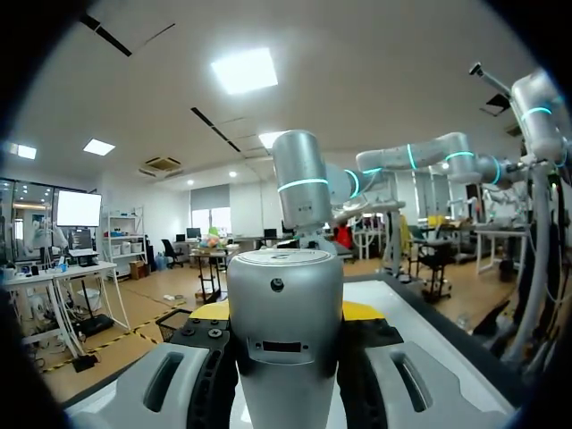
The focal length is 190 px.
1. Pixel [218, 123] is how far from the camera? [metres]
Approximately 2.47 m.
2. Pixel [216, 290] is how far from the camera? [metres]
Approximately 2.57 m.
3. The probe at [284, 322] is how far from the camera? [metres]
Approximately 0.07 m.
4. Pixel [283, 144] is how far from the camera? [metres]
Approximately 0.34 m.
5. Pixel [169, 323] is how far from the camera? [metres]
Approximately 0.26 m.
